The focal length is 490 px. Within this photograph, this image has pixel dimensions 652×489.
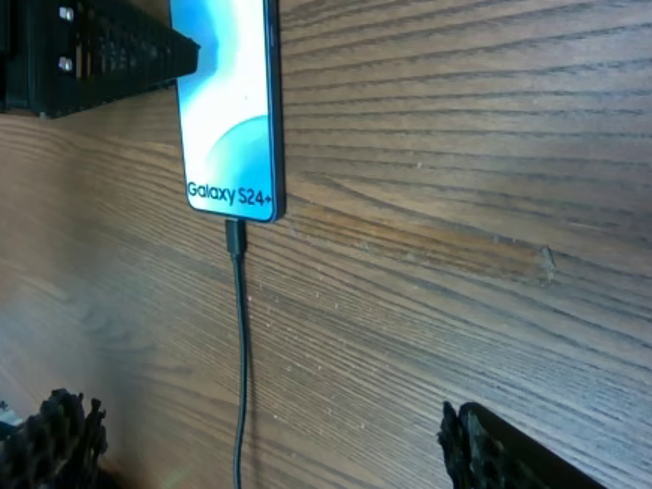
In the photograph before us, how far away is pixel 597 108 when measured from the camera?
0.566 ft

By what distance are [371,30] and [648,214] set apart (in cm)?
12.6

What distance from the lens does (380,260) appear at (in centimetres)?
23.7

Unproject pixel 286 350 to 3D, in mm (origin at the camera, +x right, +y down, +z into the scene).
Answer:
(-24, 64, 290)

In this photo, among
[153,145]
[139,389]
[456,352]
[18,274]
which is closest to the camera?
[456,352]

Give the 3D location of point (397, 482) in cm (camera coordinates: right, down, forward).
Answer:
(3.8, 12.8, 26.5)

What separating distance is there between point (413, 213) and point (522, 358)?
0.248ft

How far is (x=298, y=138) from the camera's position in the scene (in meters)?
0.25

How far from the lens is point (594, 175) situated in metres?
0.18

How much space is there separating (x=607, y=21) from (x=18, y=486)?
198 mm

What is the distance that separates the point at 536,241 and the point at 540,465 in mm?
138

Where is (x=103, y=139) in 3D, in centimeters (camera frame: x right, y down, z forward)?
(-16.7, -7.9, 35.1)

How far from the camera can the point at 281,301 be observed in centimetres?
28.2

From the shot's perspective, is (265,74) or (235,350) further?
(235,350)

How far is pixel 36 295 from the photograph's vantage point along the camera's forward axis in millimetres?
499

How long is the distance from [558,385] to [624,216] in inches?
2.84

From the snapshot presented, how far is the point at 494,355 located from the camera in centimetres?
21.6

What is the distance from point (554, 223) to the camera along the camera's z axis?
0.621 ft

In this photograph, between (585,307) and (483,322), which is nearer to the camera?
(585,307)

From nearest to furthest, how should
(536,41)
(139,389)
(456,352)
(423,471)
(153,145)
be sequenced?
(536,41)
(456,352)
(423,471)
(153,145)
(139,389)

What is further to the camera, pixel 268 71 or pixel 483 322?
pixel 268 71

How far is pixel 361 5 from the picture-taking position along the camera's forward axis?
21.1cm
